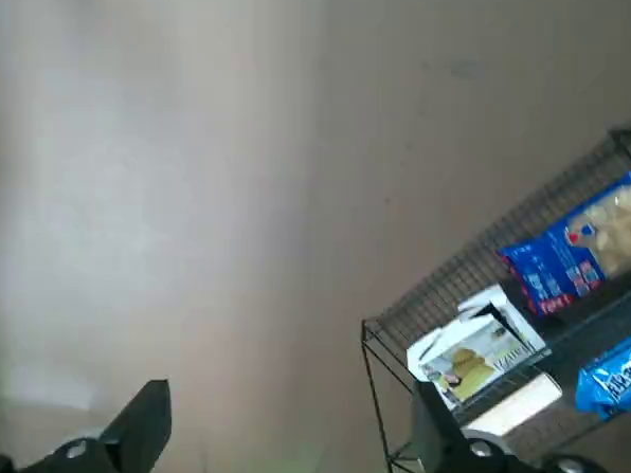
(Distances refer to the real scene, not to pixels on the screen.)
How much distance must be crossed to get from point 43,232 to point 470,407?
680 mm

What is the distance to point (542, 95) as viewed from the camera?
0.49 metres

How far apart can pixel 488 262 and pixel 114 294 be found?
1.831 feet

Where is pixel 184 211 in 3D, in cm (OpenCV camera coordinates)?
(-18.9, -3.7, 59.2)

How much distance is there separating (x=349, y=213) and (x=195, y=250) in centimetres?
23.4

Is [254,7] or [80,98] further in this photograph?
[80,98]

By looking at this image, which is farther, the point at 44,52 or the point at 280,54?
the point at 44,52

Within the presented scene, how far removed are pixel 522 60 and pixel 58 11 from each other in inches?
23.70

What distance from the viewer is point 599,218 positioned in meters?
0.47

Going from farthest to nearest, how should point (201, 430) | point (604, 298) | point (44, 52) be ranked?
point (201, 430)
point (44, 52)
point (604, 298)

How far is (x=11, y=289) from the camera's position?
0.67 m

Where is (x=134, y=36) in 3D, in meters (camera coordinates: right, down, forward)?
(-0.240, -0.266, 0.544)

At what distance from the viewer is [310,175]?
0.56 meters

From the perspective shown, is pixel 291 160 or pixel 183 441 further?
pixel 183 441

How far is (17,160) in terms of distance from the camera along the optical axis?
2.005 ft

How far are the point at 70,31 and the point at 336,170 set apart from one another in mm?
407

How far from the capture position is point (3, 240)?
25.46 inches

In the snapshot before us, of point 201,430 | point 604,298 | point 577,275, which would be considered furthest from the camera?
point 201,430

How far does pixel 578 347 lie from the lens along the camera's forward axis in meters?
0.52

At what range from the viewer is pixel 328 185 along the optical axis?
0.55 m

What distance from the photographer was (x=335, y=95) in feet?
1.73

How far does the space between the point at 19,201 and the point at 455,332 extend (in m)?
0.67

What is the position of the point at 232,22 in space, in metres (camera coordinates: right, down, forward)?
(-0.106, -0.273, 0.523)
